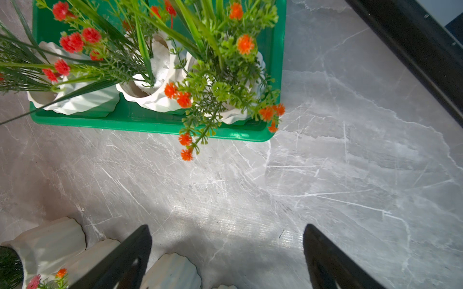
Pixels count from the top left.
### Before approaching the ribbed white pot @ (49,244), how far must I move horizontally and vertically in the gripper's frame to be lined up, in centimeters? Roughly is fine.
Move the gripper 29 cm left and 17 cm down.

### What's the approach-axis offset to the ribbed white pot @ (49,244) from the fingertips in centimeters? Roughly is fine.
10 cm forward.

